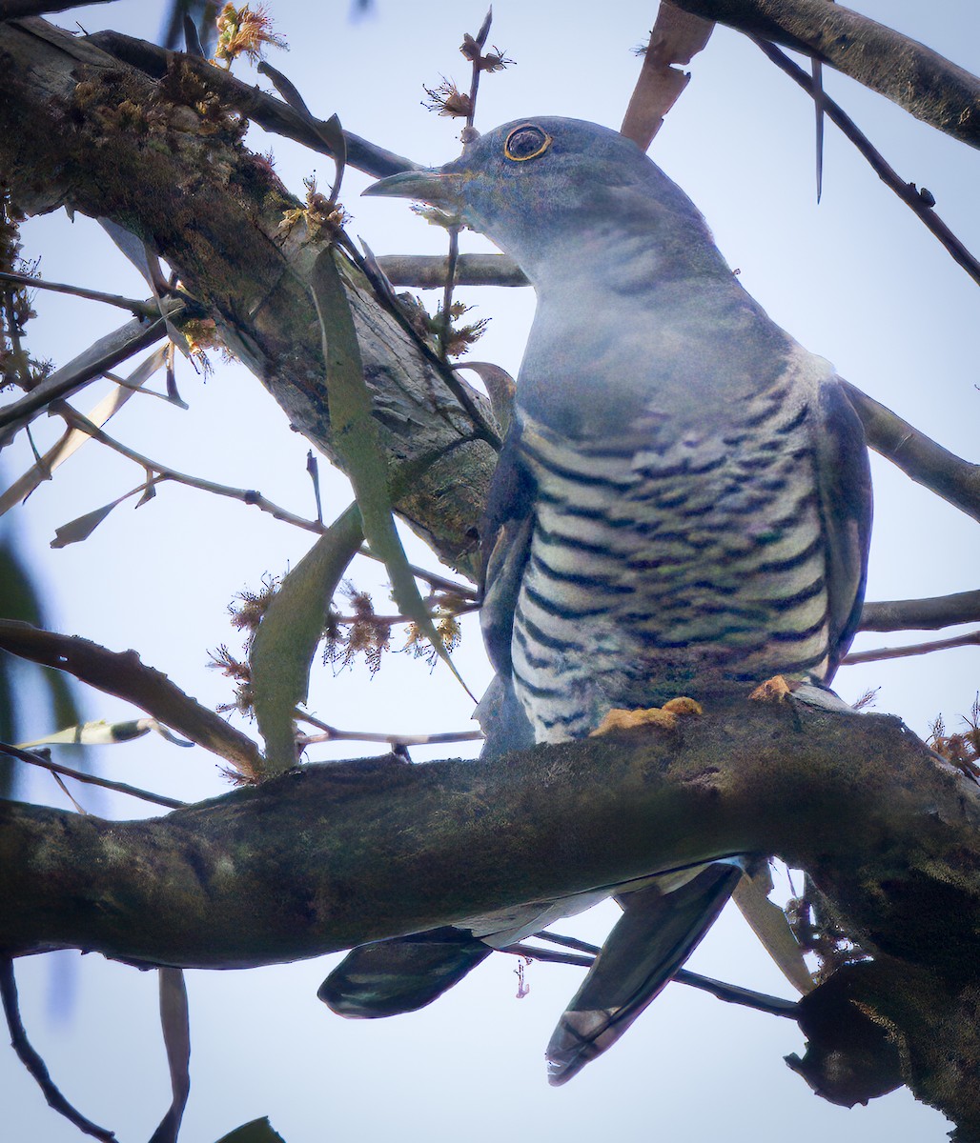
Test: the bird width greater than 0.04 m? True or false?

true

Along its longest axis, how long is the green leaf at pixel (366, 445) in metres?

0.103

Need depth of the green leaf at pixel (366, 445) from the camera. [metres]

0.366

